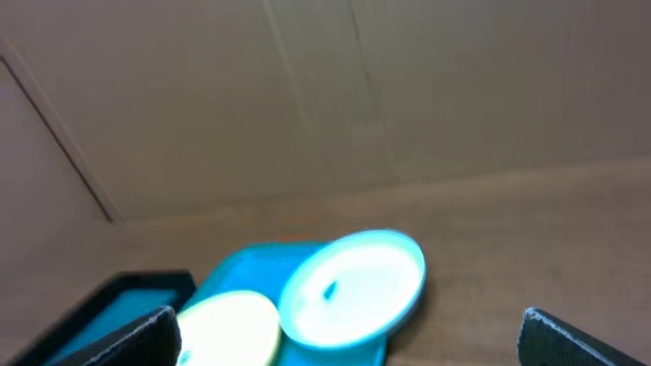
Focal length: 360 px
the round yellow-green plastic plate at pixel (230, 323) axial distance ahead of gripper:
27.4 cm
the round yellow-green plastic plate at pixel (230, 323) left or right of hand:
left
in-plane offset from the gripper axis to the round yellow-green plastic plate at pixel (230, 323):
left 15.2 cm and down 26.8 cm
